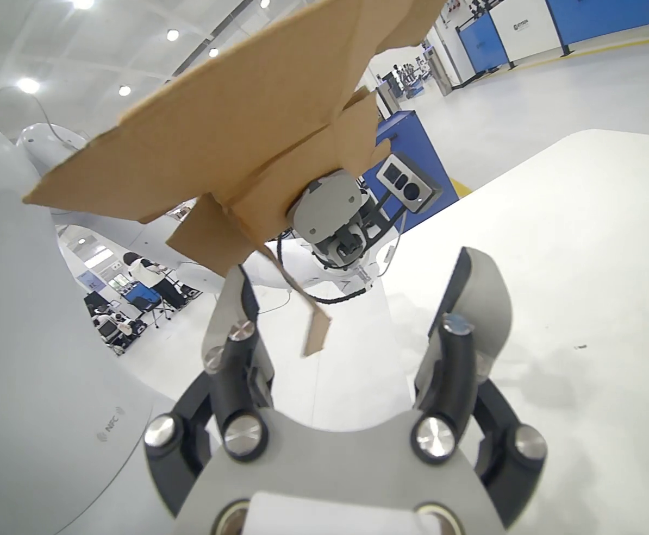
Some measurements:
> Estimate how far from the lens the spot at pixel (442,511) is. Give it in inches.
The estimated depth of the spot at pixel (442,511) from the camera is 1.8 inches.
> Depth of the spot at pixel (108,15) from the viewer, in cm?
Along the camera's viewing axis, the spot at pixel (108,15) is 327.7 centimeters out.
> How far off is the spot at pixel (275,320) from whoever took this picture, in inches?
The spot at pixel (275,320) appears at a camera distance of 91.9 inches.
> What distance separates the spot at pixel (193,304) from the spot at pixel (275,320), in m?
The actual distance between the spot at pixel (193,304) and the spot at pixel (275,320) is close to 3.058 meters.
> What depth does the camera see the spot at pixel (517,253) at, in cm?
In this image, the depth of the spot at pixel (517,253) is roughly 42.5 centimeters.
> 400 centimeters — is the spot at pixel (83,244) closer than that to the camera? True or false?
False
